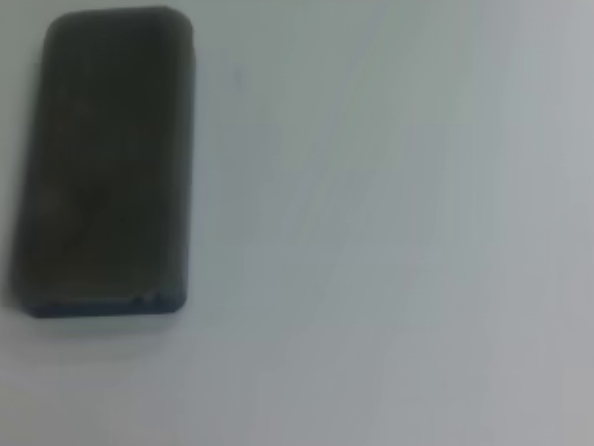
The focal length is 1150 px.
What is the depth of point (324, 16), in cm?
38.6
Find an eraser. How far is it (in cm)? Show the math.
Location: (105, 161)
Opposite edges: (26, 158), (192, 165)
Size in pixels = √((192 − 26)² + (165 − 158)²) = 166 px
Real size ≈ 5.0 cm
Depth = focal length × real size / size in pixels = 1150 × 5.0 / 166 = 34.6 cm
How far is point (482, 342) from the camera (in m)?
0.311
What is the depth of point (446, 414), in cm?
29.9
